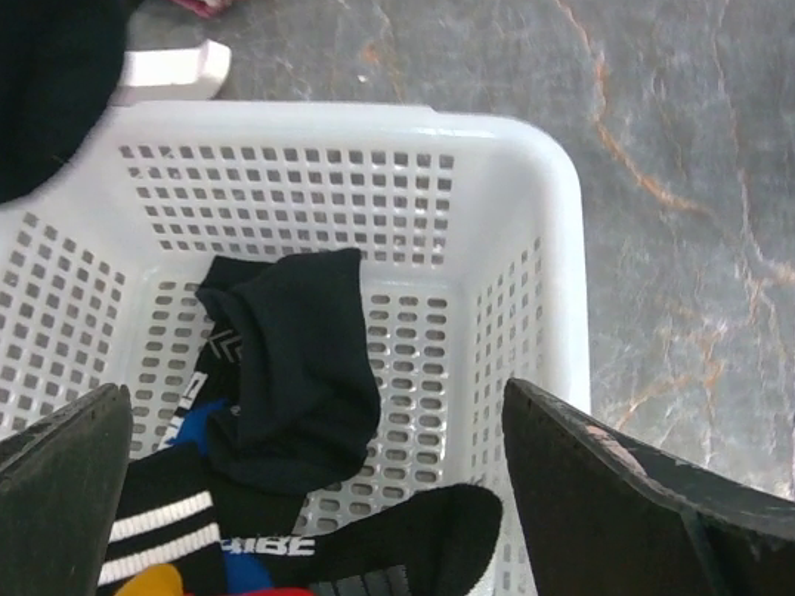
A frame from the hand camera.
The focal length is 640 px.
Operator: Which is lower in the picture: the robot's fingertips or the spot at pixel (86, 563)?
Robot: the spot at pixel (86, 563)
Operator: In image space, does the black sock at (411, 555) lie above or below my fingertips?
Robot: below
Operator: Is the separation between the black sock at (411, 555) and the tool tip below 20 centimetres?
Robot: yes
